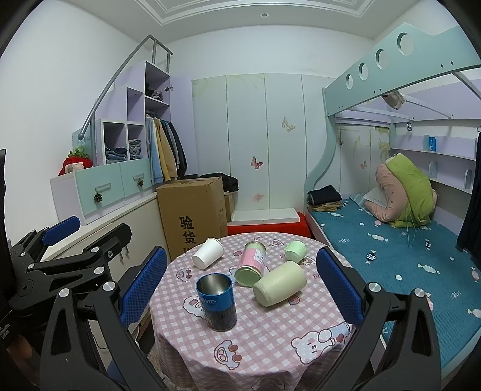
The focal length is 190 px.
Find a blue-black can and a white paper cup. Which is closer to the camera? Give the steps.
Blue-black can: pixel (214, 288), depth ≈ 30.5 cm
White paper cup: pixel (211, 250), depth ≈ 53.4 cm
Compare the depths: 30.5 < 53.4
Closer to the camera: blue-black can
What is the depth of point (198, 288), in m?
0.292
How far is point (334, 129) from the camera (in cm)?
165.0
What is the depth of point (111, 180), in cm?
93.0
